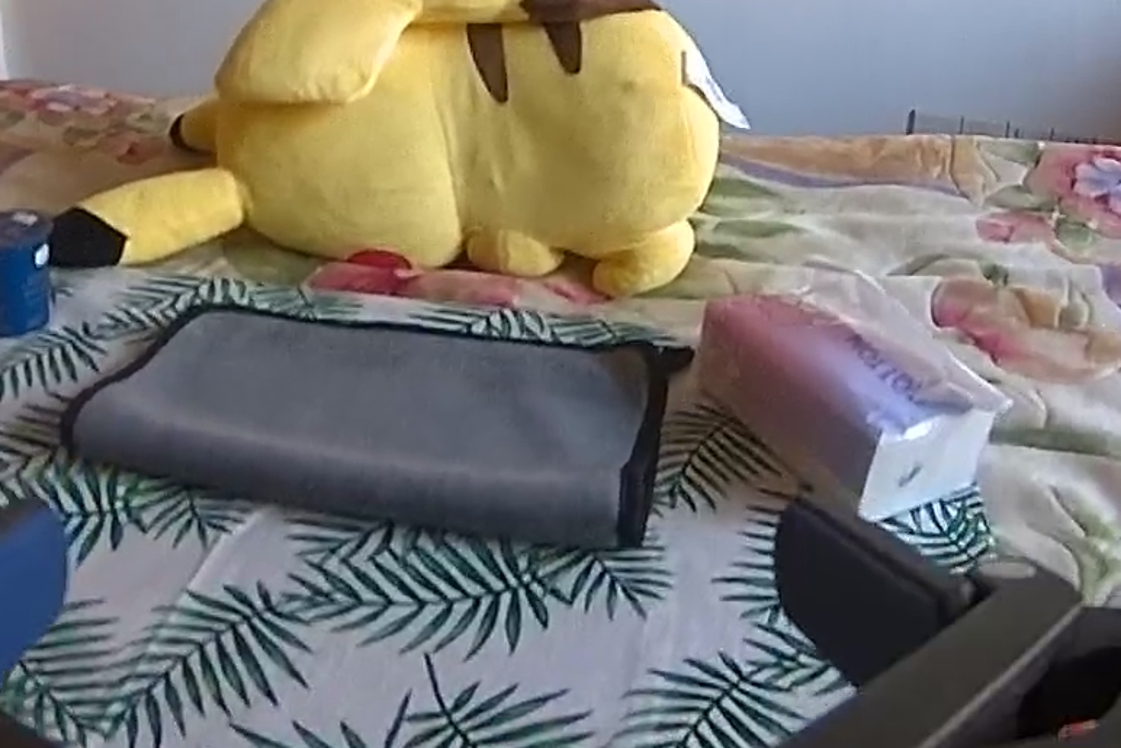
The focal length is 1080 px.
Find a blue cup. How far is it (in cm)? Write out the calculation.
Position in the image: (5, 247)
Opposite edges: (0, 212), (0, 336)
Size in pixels = 336 - 212 = 124 px
Physical size ~ 8.0 cm
Depth = focal length * physical size / size in pixels = 1080 * 8.0 / 124 = 69.7 cm
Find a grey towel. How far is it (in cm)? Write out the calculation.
Position in the image: (408, 424)
Opposite edges: (75, 399), (657, 449)
Size in pixels = sqrt((657 - 75)**2 + (449 - 399)**2) = 584 px
Physical size ~ 29.8 cm
Depth = focal length * physical size / size in pixels = 1080 * 29.8 / 584 = 55.1 cm
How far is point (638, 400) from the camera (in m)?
0.57
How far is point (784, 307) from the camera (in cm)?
56.2
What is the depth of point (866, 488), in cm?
46.9
